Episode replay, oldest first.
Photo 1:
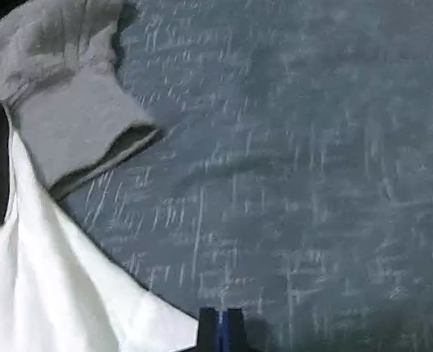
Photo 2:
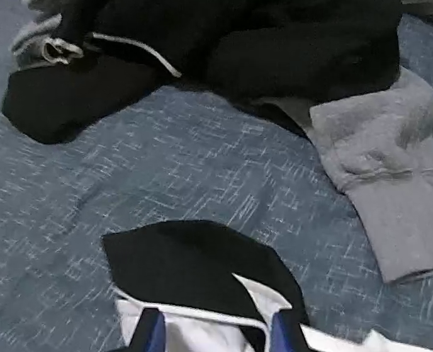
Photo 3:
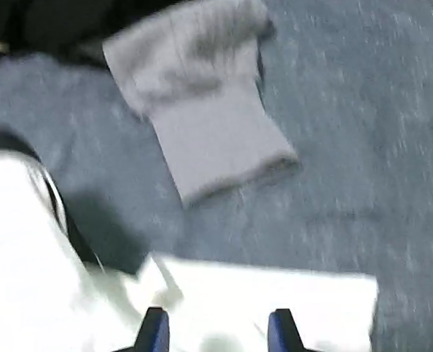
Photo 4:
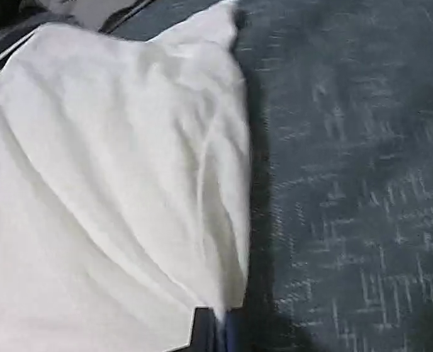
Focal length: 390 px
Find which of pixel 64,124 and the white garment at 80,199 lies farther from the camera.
Pixel 64,124.
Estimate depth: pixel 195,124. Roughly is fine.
6 inches.
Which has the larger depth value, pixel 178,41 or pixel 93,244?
Pixel 178,41.
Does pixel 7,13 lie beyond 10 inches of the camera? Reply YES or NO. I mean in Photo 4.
YES.
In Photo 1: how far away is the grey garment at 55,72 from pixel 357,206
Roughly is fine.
7 inches.
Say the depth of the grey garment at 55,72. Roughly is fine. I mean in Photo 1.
9 inches.
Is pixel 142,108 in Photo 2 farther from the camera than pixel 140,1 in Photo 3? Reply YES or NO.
YES.
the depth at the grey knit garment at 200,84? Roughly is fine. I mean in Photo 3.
10 inches.
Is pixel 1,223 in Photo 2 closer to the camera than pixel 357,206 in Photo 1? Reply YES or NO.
NO.
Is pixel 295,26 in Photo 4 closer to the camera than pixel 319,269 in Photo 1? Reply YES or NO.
NO.
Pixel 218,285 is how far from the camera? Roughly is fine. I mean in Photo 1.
6 inches.
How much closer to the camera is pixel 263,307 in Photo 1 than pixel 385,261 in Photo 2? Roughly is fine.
4 inches.
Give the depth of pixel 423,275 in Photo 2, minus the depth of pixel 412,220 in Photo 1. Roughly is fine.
3 inches.
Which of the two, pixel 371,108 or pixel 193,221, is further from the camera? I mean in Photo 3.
Pixel 371,108.
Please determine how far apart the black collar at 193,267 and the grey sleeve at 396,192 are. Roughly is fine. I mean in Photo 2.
7 inches.
